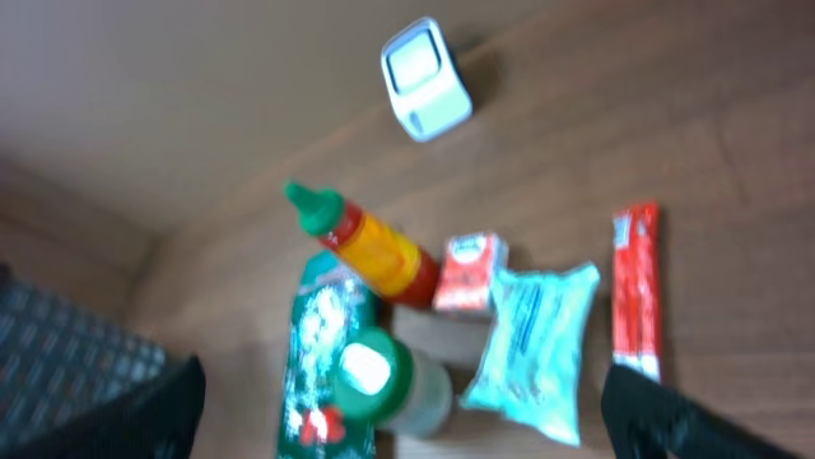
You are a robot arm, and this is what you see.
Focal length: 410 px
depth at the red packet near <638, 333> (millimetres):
275
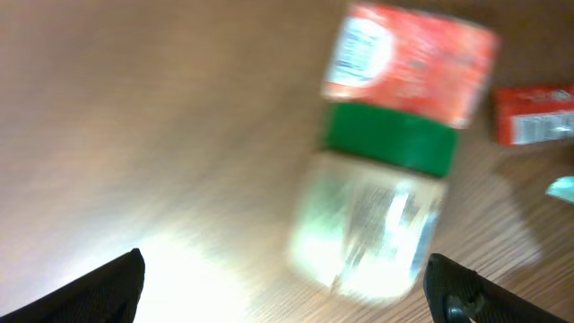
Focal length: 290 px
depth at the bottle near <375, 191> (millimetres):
173
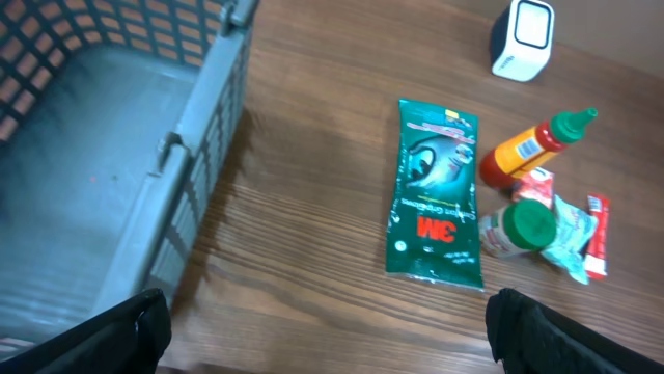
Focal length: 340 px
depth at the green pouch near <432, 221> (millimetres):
482
